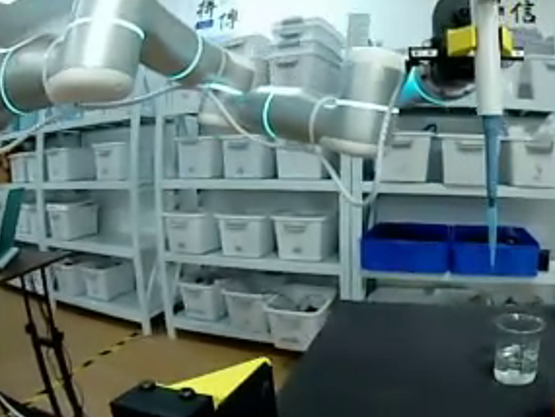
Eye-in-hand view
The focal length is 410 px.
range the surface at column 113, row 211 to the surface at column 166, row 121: 3 feet
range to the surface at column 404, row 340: 2 feet
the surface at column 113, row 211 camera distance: 11 feet
